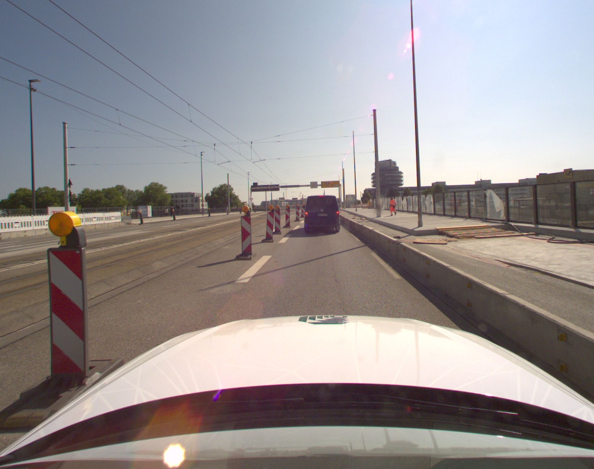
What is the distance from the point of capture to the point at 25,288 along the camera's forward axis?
5738 millimetres

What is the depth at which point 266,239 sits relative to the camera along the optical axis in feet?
41.1

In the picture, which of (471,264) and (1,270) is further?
(1,270)

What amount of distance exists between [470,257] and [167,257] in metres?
8.40

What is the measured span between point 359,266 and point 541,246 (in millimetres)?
6691

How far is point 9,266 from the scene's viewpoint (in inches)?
319

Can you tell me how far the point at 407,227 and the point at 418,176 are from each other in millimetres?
2744

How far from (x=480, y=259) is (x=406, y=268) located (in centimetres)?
294

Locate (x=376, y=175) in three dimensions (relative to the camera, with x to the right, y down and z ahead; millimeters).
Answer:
(7263, -5297, 26169)

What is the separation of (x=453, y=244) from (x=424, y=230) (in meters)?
3.14

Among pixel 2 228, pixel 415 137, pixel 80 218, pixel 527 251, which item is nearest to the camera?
pixel 527 251

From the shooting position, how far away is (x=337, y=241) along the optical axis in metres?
11.8

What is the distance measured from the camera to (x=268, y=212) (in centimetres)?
1258

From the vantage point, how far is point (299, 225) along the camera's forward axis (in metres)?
21.3

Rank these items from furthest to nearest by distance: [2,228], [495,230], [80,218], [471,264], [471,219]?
[80,218] → [2,228] → [471,219] → [495,230] → [471,264]

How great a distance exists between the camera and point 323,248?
33.0 feet

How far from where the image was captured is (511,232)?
12.1m

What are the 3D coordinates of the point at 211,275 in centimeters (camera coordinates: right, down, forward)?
(-184, 86, 683)

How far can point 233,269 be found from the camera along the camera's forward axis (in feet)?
23.9

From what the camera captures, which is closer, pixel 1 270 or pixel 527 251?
pixel 1 270

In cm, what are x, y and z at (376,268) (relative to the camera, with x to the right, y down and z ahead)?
(184, 76, 682)

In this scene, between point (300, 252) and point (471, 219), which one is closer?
point (300, 252)

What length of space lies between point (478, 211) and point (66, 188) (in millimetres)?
37454
